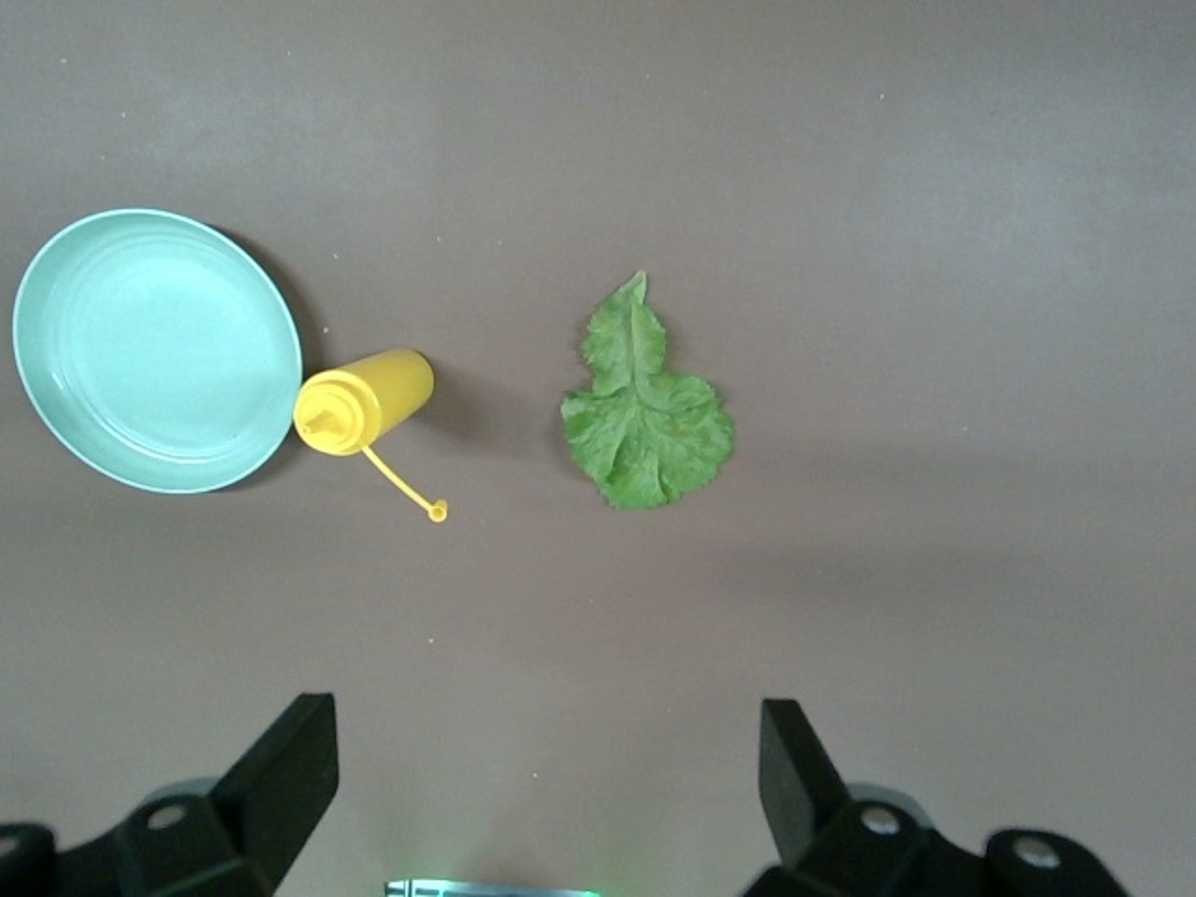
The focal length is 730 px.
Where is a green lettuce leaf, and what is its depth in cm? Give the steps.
Position in the image: (649, 434)
Endpoints: (589, 334), (685, 492)
Apparent size = √((685 − 589)² + (492 − 334)²) = 185 px
Real size ≈ 13.8 cm
Distance = focal length × real size ÷ apparent size = 730 × 13.8 ÷ 185 = 54.5 cm
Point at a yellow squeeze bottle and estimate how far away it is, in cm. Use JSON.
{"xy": [346, 406], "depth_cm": 38.2}
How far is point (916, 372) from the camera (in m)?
0.531
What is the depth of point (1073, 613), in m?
0.580
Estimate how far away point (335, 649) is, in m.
0.587
